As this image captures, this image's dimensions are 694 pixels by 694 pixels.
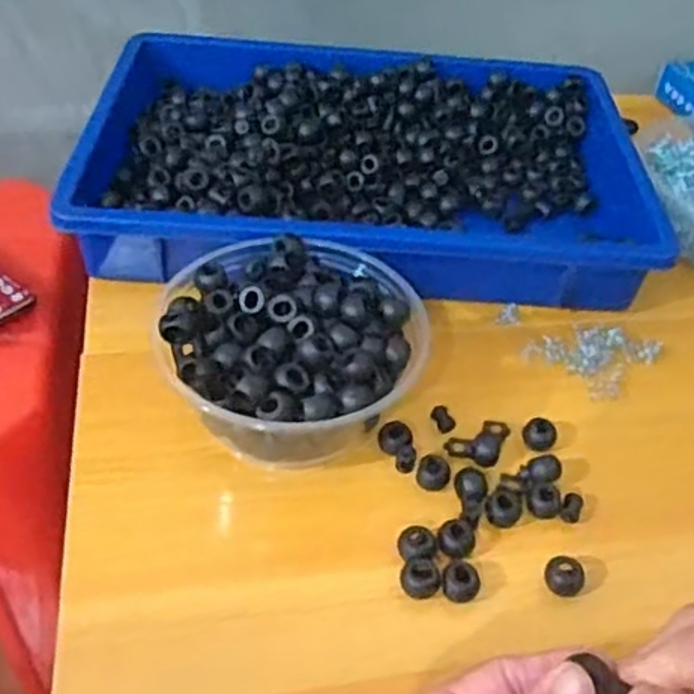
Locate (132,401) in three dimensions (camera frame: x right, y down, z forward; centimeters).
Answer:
(-11.4, 2.9, 46.0)

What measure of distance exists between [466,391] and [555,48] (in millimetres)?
383

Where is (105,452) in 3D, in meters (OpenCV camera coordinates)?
(-0.121, 0.053, 0.435)

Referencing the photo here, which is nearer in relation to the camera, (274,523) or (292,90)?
(274,523)

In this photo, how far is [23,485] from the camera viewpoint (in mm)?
509

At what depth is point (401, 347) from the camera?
425 mm

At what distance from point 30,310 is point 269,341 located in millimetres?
216

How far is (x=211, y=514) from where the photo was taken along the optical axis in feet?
1.363

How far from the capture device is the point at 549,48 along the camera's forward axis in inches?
28.22

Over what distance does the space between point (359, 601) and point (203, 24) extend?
1.542 feet

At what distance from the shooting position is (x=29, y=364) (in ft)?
1.729

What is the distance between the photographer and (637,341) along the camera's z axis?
51.5 cm

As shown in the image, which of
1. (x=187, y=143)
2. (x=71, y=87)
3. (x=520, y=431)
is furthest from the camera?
(x=71, y=87)

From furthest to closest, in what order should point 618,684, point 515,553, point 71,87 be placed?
point 71,87 > point 515,553 > point 618,684

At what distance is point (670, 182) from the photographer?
1.905ft

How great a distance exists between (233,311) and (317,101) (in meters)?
0.243

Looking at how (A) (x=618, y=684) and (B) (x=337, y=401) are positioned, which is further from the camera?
(B) (x=337, y=401)

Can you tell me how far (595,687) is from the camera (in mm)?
293

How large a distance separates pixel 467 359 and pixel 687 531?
0.149 metres

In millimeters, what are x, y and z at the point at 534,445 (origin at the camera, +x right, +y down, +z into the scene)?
(99, 52, 451)

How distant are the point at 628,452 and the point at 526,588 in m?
0.108

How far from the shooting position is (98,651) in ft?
1.184

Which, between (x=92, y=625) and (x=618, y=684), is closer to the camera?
(x=618, y=684)
